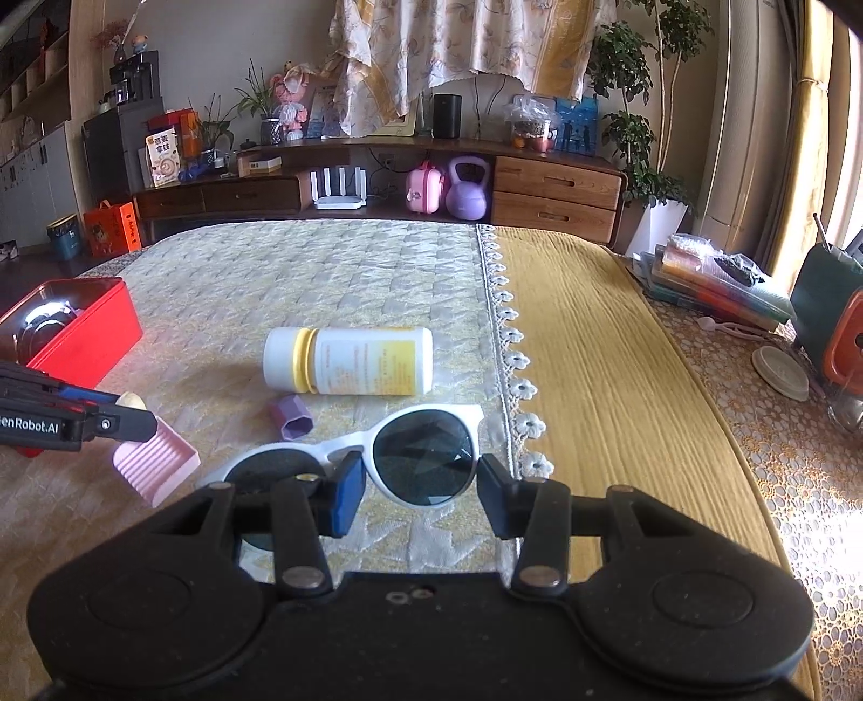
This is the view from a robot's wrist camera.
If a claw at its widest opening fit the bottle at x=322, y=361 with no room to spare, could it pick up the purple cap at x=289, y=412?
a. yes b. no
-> a. yes
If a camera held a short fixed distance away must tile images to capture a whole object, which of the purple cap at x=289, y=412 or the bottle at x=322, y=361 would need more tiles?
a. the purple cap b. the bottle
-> b. the bottle
